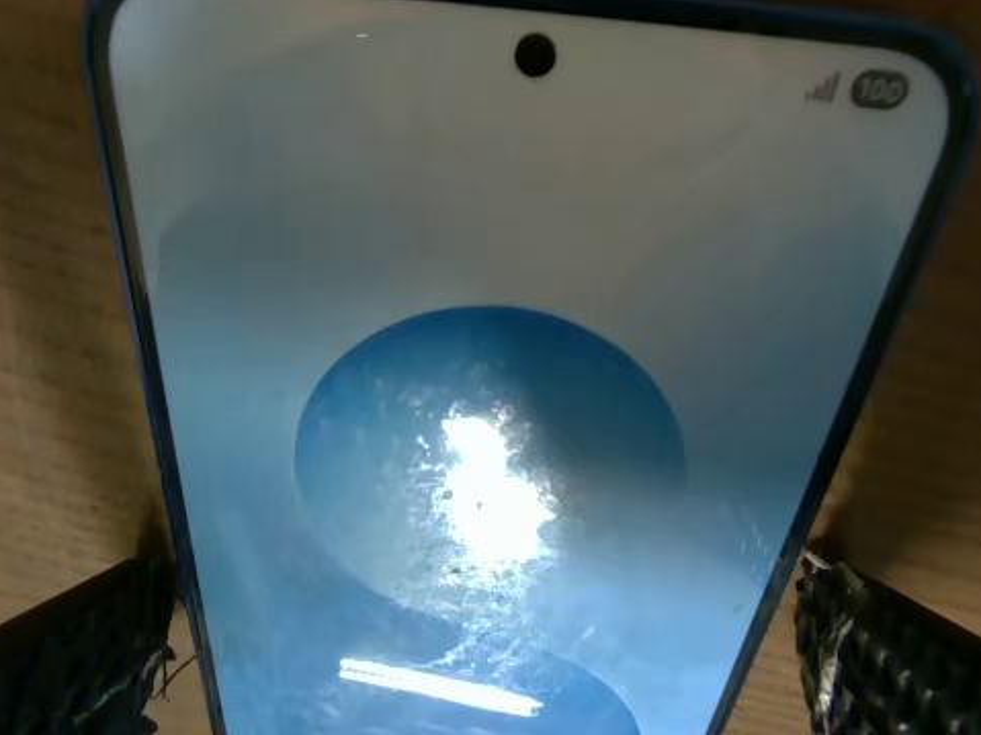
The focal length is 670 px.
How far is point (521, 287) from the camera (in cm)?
6.9
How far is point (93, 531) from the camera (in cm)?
8.9
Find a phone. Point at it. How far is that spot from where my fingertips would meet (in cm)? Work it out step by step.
Where the fingertips would meet: at (486, 602), depth ≈ 9.5 cm
Phone: at (525, 226), depth ≈ 6.6 cm
Ahead = object depth − fingertip depth = 6.6 − 9.5 = -2.9 cm
Right of the fingertips ≈ 0.4 cm
Down from the fingertips ≈ -4.8 cm
Straight-line distance = √(ahead² + right² + down²) = √((-2.9)² + 0.4² + (-4.8)²) = 5.6 cm
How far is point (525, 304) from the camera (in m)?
0.070
